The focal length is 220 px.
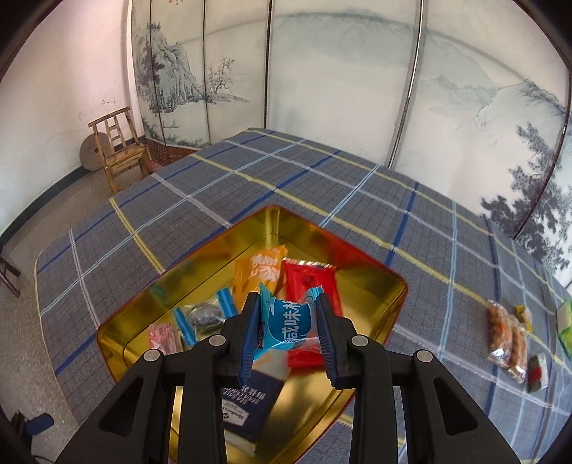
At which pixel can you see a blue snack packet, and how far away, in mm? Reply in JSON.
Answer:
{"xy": [290, 321], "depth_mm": 111}

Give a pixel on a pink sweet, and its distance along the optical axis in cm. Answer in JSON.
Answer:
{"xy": [162, 337], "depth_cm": 14.6}

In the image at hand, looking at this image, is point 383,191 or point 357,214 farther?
point 383,191

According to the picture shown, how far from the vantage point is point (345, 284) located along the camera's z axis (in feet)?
0.77

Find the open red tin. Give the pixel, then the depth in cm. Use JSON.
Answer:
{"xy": [250, 228], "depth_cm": 24.0}

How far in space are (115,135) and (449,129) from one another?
7.293 feet

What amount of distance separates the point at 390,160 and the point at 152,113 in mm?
1632

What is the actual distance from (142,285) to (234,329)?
0.19 m

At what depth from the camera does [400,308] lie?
159 millimetres

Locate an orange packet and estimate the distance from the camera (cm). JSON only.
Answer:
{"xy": [263, 272], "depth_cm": 19.6}

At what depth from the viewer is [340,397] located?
0.445 feet

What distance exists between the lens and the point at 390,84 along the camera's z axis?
0.45 meters

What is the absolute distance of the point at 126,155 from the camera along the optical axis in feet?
4.28

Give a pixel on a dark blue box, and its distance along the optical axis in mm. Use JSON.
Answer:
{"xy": [246, 407], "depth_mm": 130}

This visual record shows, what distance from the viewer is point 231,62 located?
2.292 feet

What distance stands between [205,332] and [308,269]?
0.12m

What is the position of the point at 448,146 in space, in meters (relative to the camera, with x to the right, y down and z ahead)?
(0.453, -0.267, 0.451)

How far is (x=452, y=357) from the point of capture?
168 millimetres

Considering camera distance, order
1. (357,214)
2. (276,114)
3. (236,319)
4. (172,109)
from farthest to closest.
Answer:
1. (172,109)
2. (276,114)
3. (357,214)
4. (236,319)

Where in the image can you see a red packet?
(309, 283)

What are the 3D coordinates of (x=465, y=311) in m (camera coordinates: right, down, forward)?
(0.237, 0.092, 0.210)

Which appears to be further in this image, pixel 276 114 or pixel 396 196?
pixel 276 114

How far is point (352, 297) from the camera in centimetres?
22.4
